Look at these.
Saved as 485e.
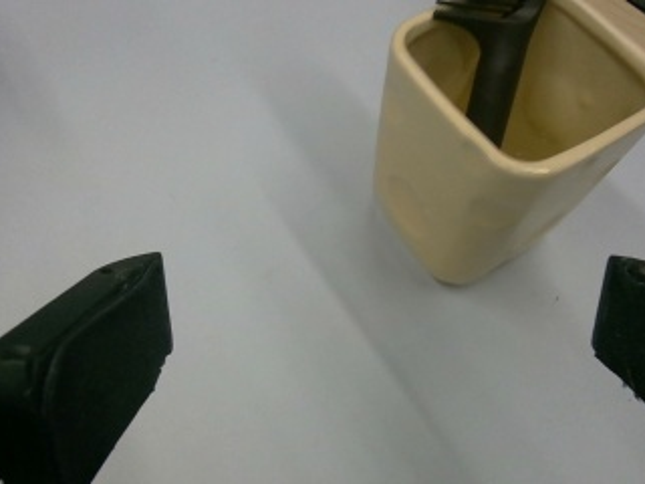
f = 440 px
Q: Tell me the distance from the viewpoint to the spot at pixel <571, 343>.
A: approx. 21.6 cm
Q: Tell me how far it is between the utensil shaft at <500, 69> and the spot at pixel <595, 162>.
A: approx. 5.8 cm
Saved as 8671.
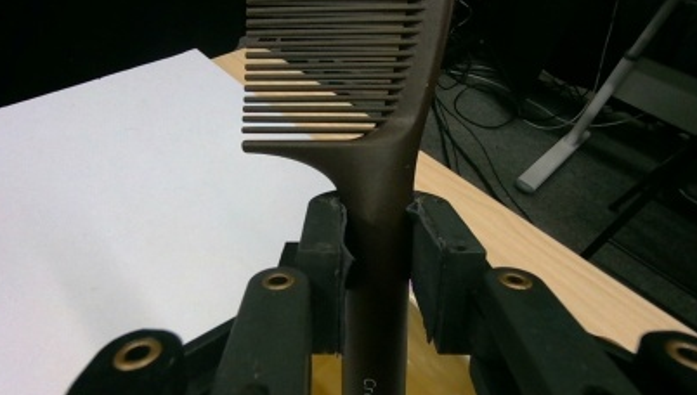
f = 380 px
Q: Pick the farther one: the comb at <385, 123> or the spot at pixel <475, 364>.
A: the comb at <385, 123>
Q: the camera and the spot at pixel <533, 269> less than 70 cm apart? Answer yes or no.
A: yes
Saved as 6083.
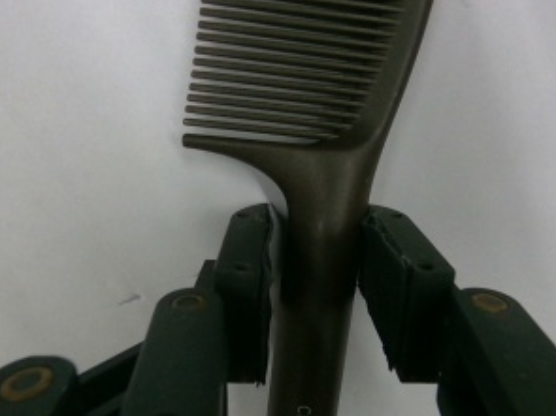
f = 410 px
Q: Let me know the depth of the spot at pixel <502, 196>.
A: approx. 11.0 cm
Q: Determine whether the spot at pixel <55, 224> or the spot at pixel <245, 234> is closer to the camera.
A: the spot at pixel <245, 234>
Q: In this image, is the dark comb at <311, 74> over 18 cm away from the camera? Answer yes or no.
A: no
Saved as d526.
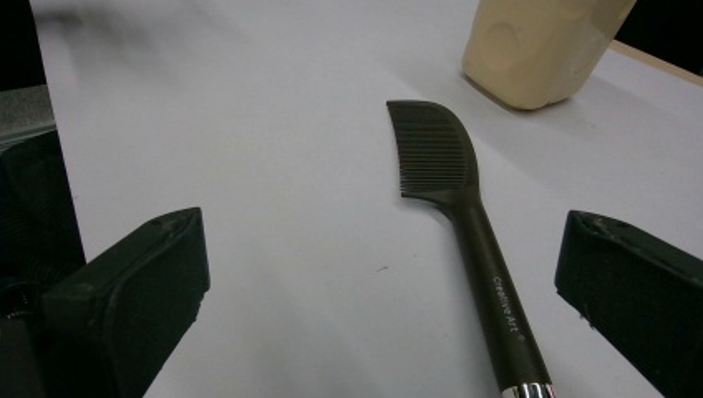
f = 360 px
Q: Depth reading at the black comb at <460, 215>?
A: approx. 19.2 cm
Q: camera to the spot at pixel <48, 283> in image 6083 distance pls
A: approx. 10.4 cm
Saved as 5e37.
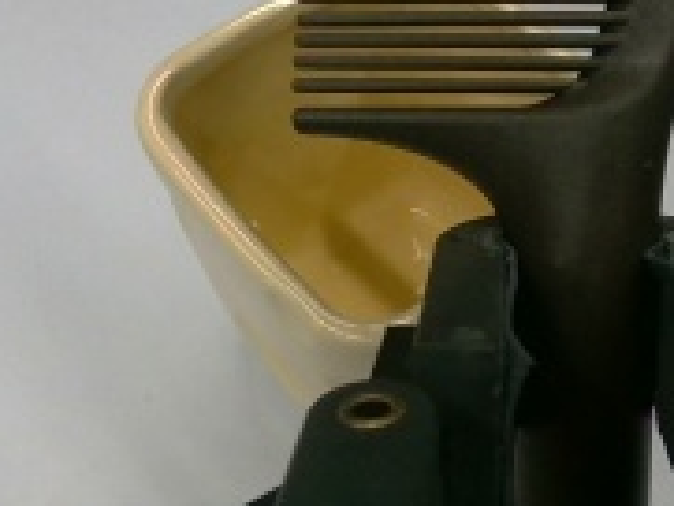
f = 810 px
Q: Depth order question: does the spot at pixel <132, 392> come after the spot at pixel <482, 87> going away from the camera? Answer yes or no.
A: yes
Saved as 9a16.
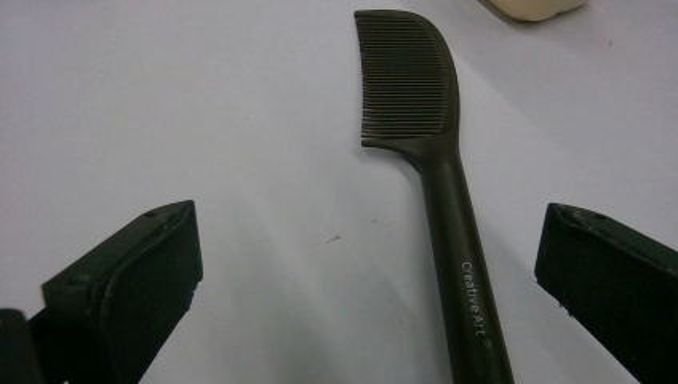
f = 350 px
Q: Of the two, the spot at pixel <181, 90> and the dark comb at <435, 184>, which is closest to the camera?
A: the dark comb at <435, 184>
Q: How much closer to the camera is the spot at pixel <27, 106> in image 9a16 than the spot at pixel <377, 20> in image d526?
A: 22.6 cm
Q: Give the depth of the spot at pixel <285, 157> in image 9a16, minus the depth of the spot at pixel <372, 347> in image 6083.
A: 4.7 cm
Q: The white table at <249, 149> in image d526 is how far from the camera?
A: approx. 23.4 cm
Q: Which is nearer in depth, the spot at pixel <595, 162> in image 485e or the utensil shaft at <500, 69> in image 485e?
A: the spot at pixel <595, 162> in image 485e
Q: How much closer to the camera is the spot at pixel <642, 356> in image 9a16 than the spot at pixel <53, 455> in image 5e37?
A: 18.6 cm
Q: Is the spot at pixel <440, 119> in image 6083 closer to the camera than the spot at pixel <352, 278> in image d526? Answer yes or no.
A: yes
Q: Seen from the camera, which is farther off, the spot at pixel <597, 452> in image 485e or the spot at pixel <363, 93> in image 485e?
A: the spot at pixel <363, 93> in image 485e
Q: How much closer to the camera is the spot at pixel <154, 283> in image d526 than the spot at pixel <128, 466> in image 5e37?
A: 18.4 cm
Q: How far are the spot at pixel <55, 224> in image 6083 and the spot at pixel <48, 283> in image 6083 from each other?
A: approx. 1.6 cm
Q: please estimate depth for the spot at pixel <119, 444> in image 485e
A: approx. 20.6 cm
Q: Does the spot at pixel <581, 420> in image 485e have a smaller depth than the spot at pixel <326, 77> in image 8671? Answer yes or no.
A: no
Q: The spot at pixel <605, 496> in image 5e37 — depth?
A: approx. 9.3 cm
